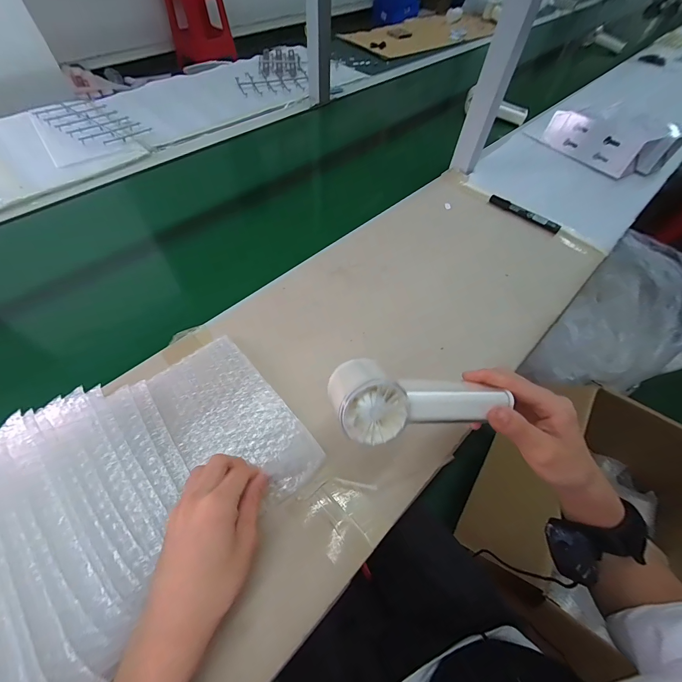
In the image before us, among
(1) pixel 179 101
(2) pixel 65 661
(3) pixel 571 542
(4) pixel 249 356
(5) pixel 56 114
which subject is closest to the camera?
(2) pixel 65 661

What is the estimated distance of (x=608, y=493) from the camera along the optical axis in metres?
0.29

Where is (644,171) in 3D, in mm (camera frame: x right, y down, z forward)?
(620, -346, 646)

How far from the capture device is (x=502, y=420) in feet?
0.86

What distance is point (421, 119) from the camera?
0.65 meters

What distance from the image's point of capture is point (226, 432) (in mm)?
347

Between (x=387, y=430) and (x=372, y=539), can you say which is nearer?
(x=387, y=430)

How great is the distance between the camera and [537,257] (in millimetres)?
504

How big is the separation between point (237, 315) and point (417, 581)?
0.46 meters

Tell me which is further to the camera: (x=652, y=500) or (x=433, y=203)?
(x=652, y=500)

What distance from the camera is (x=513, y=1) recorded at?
0.46 m

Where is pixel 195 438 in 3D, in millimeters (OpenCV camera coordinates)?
(-156, 105, 340)

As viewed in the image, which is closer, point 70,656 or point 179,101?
point 70,656

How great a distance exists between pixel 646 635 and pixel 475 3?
1.82 m

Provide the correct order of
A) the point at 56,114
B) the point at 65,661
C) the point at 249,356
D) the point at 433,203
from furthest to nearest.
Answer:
the point at 56,114, the point at 433,203, the point at 249,356, the point at 65,661

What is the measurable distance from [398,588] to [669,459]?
0.82 meters

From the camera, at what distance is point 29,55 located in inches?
33.40

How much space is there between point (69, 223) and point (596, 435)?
1.54 m

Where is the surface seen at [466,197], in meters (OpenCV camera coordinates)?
(0.238, -0.271, 0.598)

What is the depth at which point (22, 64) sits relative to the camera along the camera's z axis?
850mm

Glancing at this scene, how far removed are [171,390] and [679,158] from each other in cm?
107.8

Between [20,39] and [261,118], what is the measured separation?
68.3 centimetres

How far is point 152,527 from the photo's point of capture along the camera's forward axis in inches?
10.93
